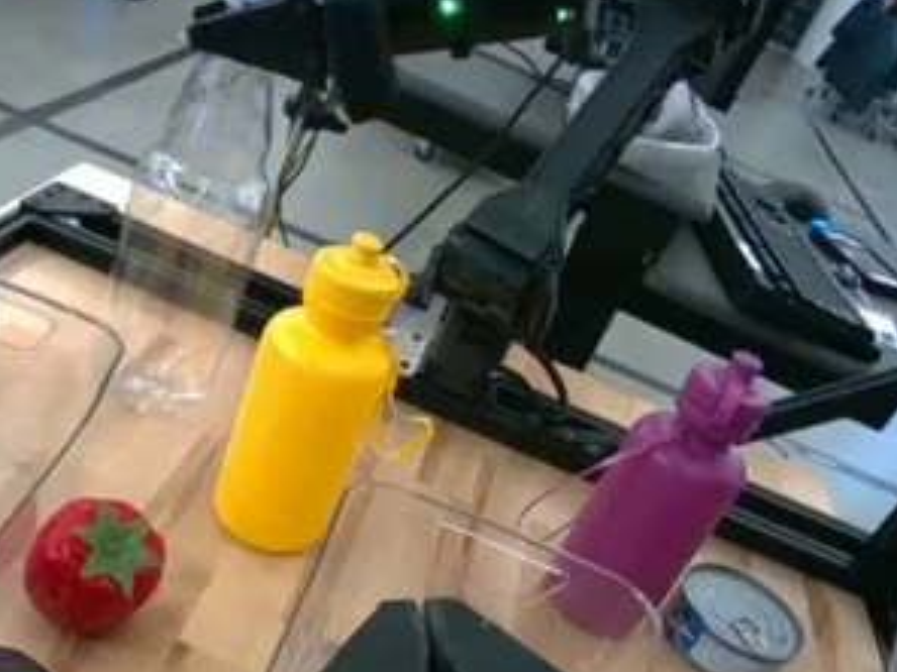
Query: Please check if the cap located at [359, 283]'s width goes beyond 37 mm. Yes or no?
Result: Yes
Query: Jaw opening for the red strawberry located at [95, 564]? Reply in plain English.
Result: Around 66 mm, I'd say.
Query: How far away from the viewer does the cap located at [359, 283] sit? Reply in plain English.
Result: The cap located at [359, 283] sits about 502 mm away.
